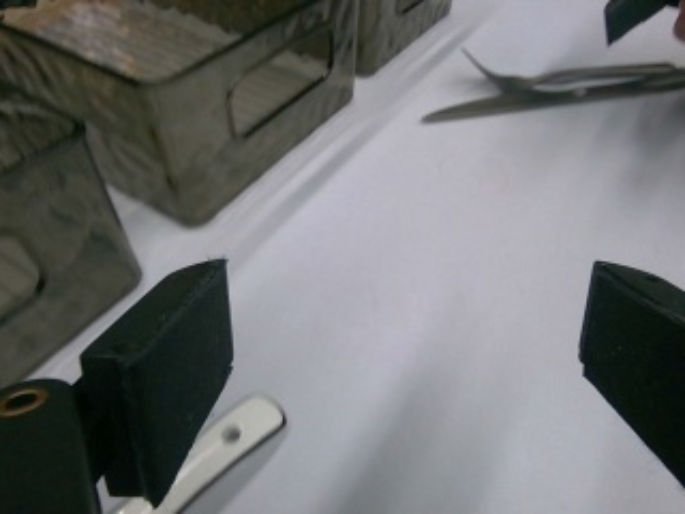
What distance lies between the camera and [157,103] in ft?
0.574

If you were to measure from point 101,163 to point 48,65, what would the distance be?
49mm

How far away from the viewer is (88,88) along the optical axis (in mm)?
188

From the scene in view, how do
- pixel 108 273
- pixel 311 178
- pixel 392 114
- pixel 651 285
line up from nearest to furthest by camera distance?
pixel 651 285
pixel 108 273
pixel 311 178
pixel 392 114

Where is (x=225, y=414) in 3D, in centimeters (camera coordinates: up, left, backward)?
(-5.7, 4.2, -17.0)

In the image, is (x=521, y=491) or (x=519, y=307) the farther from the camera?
(x=519, y=307)

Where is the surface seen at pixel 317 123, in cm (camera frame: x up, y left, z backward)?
(8.0, 1.4, -27.7)

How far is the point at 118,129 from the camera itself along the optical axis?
198mm

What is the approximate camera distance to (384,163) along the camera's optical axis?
26.3 cm

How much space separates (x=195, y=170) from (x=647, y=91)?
31.9 centimetres

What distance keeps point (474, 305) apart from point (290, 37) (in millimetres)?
149

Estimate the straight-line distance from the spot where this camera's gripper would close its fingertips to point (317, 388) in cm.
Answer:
8.1

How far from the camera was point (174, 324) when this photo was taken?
0.244 feet

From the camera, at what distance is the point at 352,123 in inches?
11.32

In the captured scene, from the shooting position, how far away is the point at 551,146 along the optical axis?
0.911 ft

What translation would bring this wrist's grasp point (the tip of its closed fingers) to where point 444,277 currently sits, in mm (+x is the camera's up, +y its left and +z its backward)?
(-3, -31, -99)

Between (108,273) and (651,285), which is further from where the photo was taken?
(108,273)

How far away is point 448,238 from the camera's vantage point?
0.227 m

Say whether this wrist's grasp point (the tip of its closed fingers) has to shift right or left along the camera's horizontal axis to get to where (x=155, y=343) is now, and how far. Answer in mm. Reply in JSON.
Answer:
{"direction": "left", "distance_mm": 43}

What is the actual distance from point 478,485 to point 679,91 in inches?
13.10

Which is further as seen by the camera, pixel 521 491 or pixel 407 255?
pixel 407 255

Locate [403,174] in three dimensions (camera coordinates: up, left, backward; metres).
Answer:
(0.046, -0.034, -0.258)

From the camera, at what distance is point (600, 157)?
27.3 cm

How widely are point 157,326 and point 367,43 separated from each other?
0.924 feet

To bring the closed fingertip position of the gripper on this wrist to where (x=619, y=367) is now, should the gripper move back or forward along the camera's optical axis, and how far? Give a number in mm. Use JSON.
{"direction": "back", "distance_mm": 31}

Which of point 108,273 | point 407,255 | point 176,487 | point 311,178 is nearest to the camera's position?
point 176,487

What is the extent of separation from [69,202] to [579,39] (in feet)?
1.290
